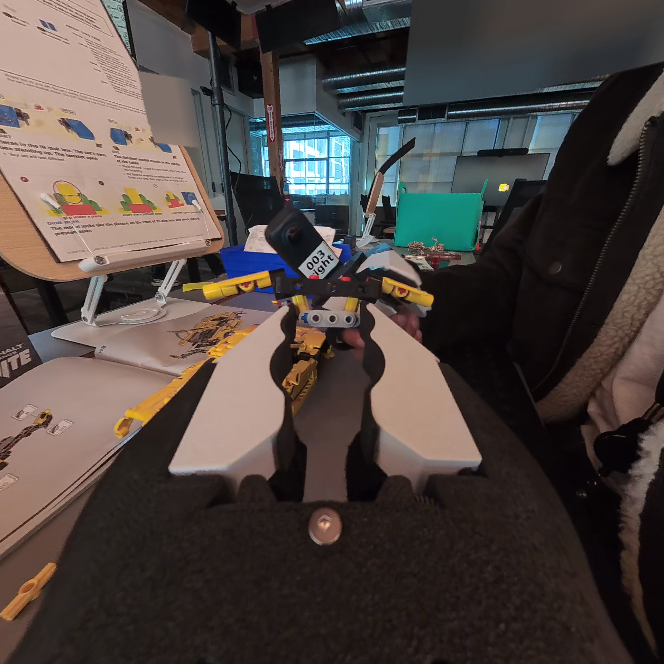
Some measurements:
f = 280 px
From where the picture was taken, the stand seen at x=22, y=245 is about 32.4 cm away.
The estimated distance from the stand seen at x=22, y=245 to the green bag seen at x=438, y=219 is 143.5 cm.
From the lens, the lego sub-assembly seen at x=323, y=287 is about 13.4 cm away.
A string stretched from pixel x=162, y=420 to pixel x=51, y=171 would measure 48.6 cm.
The 3D distance between the open instruction booklet seen at x=72, y=413 and the blue bin seen at x=251, y=260 comes to 46.4 cm.
The vector from the lego sub-assembly seen at x=323, y=287 to the grey holed beam seen at x=329, y=319 has a length of 1.5 cm.
